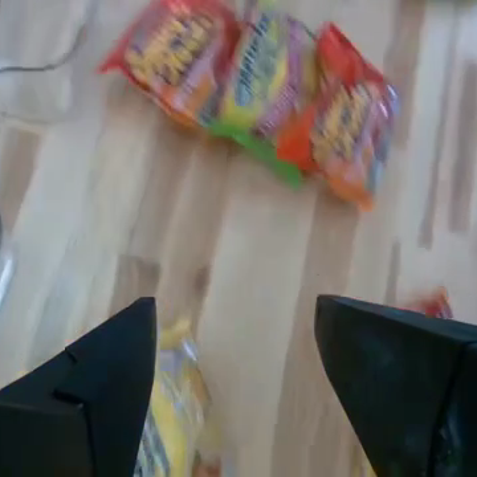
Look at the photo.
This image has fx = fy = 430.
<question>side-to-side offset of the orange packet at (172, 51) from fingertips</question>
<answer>0.032 m left</answer>
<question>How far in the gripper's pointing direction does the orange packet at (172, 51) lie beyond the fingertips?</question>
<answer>0.318 m</answer>
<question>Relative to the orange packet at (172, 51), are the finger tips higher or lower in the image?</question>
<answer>lower</answer>
